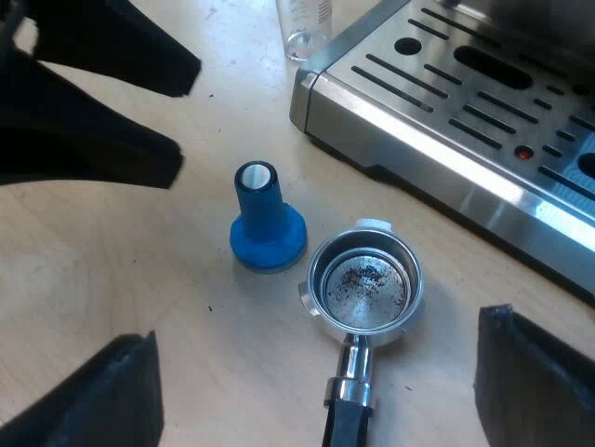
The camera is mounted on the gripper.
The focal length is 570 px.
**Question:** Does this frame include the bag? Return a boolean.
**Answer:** false

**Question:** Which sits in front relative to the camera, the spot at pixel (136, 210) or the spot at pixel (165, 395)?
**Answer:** the spot at pixel (165, 395)

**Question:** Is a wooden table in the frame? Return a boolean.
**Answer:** true

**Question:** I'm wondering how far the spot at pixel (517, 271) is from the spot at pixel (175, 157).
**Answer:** 23.3 centimetres

